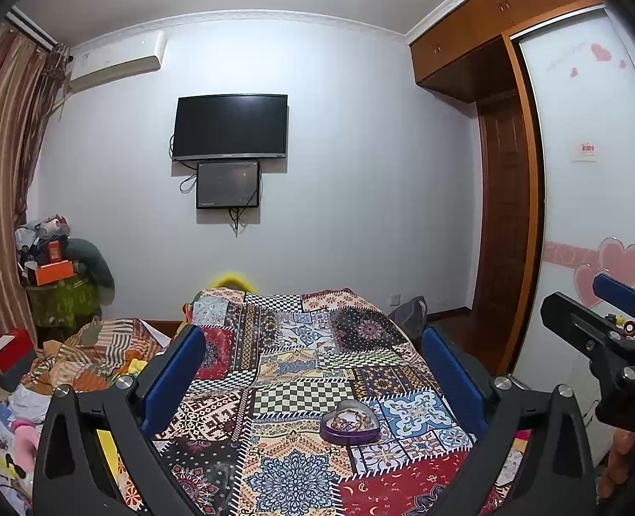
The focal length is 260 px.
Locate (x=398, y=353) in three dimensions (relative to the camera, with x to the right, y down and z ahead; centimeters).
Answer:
(26.4, 31.1, 78.3)

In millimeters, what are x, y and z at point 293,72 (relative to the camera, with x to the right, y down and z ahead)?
(-161, -1298, 1485)

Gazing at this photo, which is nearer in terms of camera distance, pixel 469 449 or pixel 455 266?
pixel 469 449

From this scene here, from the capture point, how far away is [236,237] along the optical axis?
1.616 meters

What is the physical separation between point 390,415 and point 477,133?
8.029 ft

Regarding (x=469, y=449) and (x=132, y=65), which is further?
(x=132, y=65)

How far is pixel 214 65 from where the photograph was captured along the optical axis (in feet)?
4.395

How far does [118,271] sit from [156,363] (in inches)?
74.63

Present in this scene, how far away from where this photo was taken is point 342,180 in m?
1.715

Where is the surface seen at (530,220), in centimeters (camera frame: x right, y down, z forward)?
(104.2, -17.5, 95.0)

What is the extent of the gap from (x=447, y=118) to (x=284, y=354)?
2.228 meters

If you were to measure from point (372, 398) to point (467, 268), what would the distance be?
2119mm

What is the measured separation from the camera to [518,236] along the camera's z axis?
5.181 ft

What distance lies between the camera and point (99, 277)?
4.223ft

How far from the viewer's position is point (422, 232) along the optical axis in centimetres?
195.0

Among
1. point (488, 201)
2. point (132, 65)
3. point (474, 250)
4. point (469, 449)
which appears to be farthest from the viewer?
point (474, 250)

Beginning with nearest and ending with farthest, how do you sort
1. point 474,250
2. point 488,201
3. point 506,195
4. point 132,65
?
point 132,65 → point 506,195 → point 488,201 → point 474,250

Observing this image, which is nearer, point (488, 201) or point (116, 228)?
point (116, 228)

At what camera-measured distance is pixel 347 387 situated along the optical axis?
0.519 m

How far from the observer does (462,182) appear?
197.0 centimetres

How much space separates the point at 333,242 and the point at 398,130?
39.20 inches

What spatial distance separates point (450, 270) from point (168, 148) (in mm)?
2412

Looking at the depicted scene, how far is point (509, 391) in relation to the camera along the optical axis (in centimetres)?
5.8
